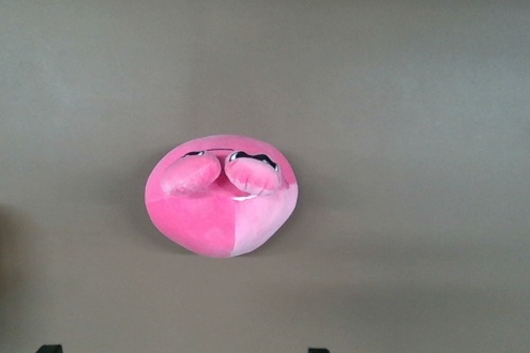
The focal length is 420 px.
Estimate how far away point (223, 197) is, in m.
0.423
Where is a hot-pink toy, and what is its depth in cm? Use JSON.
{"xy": [222, 190], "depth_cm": 42.0}
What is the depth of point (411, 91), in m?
0.552
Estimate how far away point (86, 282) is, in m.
0.601
